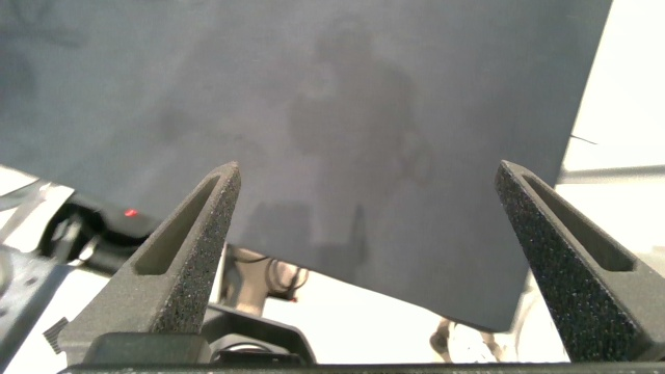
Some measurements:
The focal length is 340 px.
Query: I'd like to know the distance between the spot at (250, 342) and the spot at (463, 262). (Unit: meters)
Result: 0.247m
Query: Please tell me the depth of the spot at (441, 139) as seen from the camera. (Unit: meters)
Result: 0.373m
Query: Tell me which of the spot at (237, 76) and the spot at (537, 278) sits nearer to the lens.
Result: the spot at (537, 278)
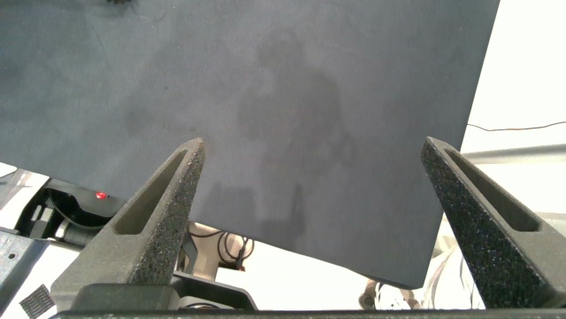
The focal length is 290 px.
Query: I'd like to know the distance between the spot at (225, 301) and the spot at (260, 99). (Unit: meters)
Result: 0.268m
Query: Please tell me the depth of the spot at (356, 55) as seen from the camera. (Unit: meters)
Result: 0.390m
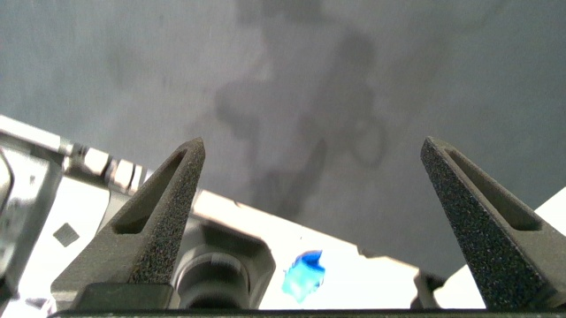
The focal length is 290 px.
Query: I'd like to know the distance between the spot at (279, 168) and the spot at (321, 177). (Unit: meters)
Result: 0.042m
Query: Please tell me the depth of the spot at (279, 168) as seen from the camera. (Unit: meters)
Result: 0.277m
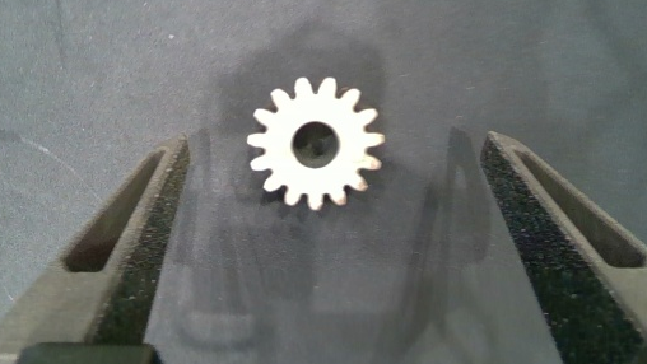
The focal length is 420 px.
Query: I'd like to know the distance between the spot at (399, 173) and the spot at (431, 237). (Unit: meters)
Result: 0.029m
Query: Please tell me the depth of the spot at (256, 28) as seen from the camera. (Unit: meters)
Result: 0.142m
